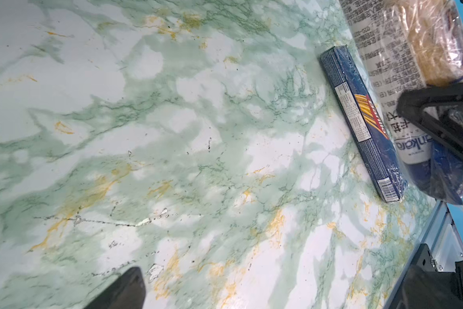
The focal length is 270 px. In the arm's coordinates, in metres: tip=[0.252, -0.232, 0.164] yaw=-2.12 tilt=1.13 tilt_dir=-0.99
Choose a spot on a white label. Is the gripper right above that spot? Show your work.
White label: at (348, 101)
Spot straight below the gripper: (130, 282)
Gap right in the image ≈ 0.285 m
Gap up in the image ≈ 0.255 m
Image right, in the arm's axes = (cos(yaw), sin(yaw)) = (cos(-2.12), sin(-2.12)) = (-0.522, -0.853)
Image up, in the arm's axes = (-sin(yaw), cos(yaw)) = (0.853, -0.522)
Move = gap right × image right + gap up × image up = 0.285 × (-0.522, -0.853) + 0.255 × (0.853, -0.522) = (0.069, -0.376) m
Goal = tip + move = (0.252, -0.232) + (0.069, -0.376) = (0.321, -0.608) m
Length of the move = √(0.069² + (-0.376)²) = 0.382 m
Lined up (within 0.02 m)? 0.382 ≥ 0.02, so no
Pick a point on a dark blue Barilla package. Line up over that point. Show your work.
Dark blue Barilla package: at (374, 142)
Spot straight below the gripper: (130, 282)
Gap right in the image ≈ 0.327 m
Gap up in the image ≈ 0.191 m
Image right, in the arm's axes = (cos(yaw), sin(yaw)) = (cos(-2.12), sin(-2.12)) = (-0.522, -0.853)
Image up, in the arm's axes = (-sin(yaw), cos(yaw)) = (0.853, -0.522)
Move = gap right × image right + gap up × image up = 0.327 × (-0.522, -0.853) + 0.191 × (0.853, -0.522) = (-0.008, -0.379) m
Goal = tip + move = (0.252, -0.232) + (-0.008, -0.379) = (0.244, -0.611) m
Length of the move = √((-0.008)² + (-0.379)²) = 0.379 m
Lined up before moving (within 0.02 m)? 0.379 ≥ 0.02, so no
